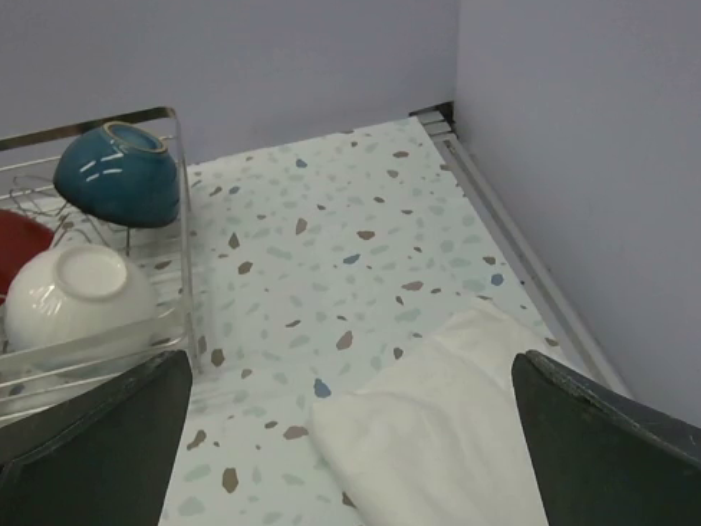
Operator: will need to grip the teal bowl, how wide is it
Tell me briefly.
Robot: That'd be about 0.112m.
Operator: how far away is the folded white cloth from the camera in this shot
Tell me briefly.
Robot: Looks like 0.402m.
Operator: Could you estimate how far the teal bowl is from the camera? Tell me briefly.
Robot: Close to 0.520m.
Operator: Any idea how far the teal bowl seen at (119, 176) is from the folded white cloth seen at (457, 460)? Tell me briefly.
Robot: Roughly 0.387m in a straight line.
